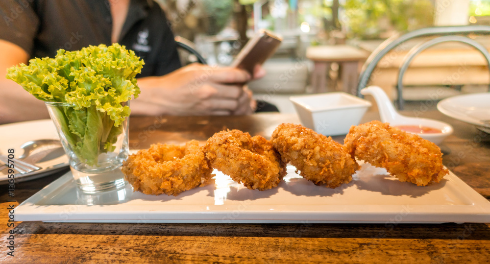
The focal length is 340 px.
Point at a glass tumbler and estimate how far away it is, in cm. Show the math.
Pixel: (91, 146)
Edges: (65, 103), (116, 189)
Apparent span = √((116 - 65)² + (189 - 103)²) = 100 px
True span ≈ 9.0 cm
Depth = focal length × true span / apparent span = 340 × 9.0 / 100 = 30.6 cm
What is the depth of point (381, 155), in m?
0.298
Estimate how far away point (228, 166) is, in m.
0.287
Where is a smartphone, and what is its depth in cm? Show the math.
Pixel: (257, 50)
Edges: (235, 67), (277, 35)
Apparent span = √((277 - 235)² + (67 - 35)²) = 53 px
True span ≈ 8.2 cm
Depth = focal length × true span / apparent span = 340 × 8.2 / 53 = 52.6 cm
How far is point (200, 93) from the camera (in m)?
0.570
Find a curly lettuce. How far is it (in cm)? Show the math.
Pixel: (85, 93)
Edges: (33, 58), (122, 122)
Apparent span = √((122 - 33)² + (122 - 58)²) = 110 px
True span ≈ 9.3 cm
Depth = focal length × true span / apparent span = 340 × 9.3 / 110 = 28.7 cm
